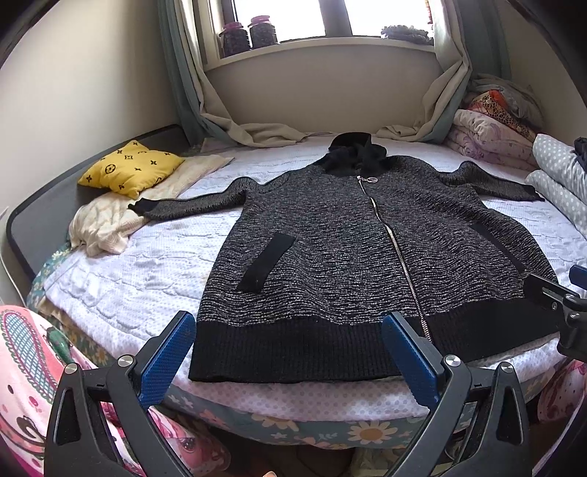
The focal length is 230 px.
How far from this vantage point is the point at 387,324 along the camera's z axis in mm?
100

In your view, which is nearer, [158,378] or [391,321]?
[158,378]

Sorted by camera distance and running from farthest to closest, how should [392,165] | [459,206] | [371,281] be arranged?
1. [392,165]
2. [459,206]
3. [371,281]

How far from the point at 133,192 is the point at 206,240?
428 mm

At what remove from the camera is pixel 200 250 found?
354 millimetres

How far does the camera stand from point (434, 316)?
0.18 meters

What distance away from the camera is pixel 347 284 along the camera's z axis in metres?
0.25

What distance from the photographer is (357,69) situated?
79.0cm

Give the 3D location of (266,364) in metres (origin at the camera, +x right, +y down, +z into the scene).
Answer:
(-0.018, 0.101, 0.176)

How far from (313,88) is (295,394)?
1.18 m

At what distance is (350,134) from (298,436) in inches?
33.48

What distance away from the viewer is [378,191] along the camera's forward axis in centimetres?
46.3

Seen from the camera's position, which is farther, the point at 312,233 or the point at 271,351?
the point at 312,233

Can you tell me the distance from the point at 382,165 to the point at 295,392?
24.00 inches

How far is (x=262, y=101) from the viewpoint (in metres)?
0.98

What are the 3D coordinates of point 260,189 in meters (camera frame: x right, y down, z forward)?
(-0.062, -0.139, 0.513)

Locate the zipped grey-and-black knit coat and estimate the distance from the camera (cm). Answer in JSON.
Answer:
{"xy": [330, 250], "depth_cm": 30.7}

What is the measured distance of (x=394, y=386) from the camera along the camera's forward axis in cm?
14.6
